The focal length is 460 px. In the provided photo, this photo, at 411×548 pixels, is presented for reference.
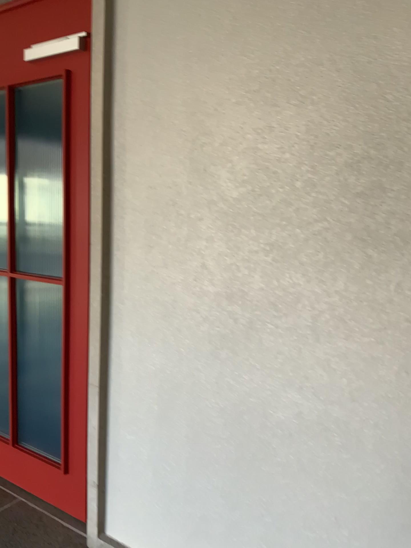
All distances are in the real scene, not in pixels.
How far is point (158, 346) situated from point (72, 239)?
2.06 feet

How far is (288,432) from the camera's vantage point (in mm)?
1454

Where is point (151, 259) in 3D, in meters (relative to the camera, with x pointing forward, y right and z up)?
(1.71, -0.20, 0.05)

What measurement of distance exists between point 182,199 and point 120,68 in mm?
562

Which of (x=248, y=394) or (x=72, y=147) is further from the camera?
(x=72, y=147)

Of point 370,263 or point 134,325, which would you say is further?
point 134,325

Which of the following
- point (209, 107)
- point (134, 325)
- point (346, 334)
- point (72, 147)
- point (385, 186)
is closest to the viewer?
point (385, 186)

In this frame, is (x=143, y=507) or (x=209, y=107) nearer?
(x=209, y=107)

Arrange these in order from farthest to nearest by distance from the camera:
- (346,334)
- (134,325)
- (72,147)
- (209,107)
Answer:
(72,147), (134,325), (209,107), (346,334)

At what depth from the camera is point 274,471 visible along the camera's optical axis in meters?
1.50

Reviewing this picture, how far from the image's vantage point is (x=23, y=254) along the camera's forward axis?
228 cm

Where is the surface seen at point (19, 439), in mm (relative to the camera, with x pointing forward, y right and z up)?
(2562, -1042, -927)

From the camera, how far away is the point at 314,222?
1.36 metres

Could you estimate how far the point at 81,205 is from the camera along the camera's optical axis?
1952 millimetres

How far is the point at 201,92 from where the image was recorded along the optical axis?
1529 mm

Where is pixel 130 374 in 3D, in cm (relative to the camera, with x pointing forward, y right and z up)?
(181, -30, -40)

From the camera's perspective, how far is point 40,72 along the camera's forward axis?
201 centimetres

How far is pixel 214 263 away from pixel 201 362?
1.16ft

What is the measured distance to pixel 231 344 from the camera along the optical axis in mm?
1549

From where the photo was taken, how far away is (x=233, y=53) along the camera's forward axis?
1453mm

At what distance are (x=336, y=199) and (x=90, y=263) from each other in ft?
3.53

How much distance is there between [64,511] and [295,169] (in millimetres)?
1882

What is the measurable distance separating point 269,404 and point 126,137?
1.09 metres
